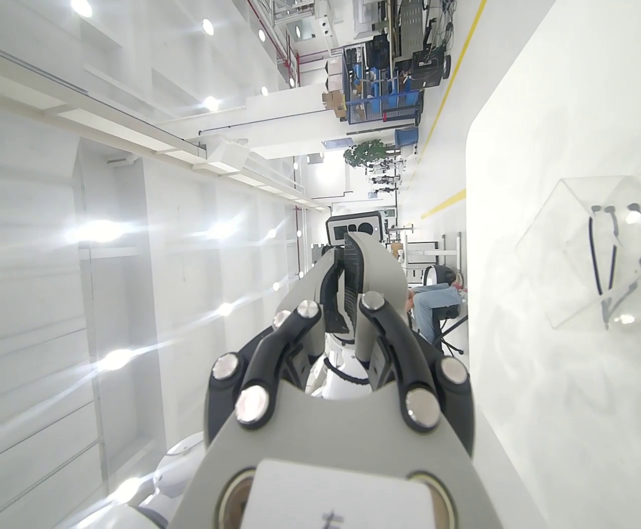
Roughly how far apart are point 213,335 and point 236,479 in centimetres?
486.6

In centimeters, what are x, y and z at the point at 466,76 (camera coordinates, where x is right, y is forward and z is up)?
(134.6, 236.4, 180.5)

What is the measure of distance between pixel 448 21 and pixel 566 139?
12.785ft

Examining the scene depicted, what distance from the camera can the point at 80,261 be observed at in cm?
304.0

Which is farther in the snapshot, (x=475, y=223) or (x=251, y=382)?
(x=475, y=223)

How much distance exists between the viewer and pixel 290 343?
0.251 ft

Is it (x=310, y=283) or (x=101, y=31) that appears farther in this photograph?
(x=101, y=31)

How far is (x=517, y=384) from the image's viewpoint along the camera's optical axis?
315mm

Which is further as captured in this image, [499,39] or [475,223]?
[499,39]

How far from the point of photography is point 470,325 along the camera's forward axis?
48.4 centimetres

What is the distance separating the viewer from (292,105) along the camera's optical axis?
16.145ft

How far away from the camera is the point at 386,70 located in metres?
4.025

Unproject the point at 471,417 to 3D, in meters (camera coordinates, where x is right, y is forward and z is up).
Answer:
(0.035, 0.060, -0.045)

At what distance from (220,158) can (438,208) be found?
4.104 m

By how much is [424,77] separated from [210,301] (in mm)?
5054

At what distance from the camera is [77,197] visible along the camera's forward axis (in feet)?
10.139

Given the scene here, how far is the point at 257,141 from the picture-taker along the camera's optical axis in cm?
516.1

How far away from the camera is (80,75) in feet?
9.722

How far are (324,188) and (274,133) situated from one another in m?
2.260

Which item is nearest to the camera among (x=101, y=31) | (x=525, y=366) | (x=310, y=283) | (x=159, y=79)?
(x=310, y=283)

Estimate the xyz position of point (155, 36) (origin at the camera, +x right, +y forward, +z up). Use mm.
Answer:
(-3014, 3635, 3449)

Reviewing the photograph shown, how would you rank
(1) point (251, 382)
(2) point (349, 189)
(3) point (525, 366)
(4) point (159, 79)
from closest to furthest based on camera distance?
(1) point (251, 382) < (3) point (525, 366) < (4) point (159, 79) < (2) point (349, 189)

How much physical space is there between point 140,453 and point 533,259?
521.6 centimetres
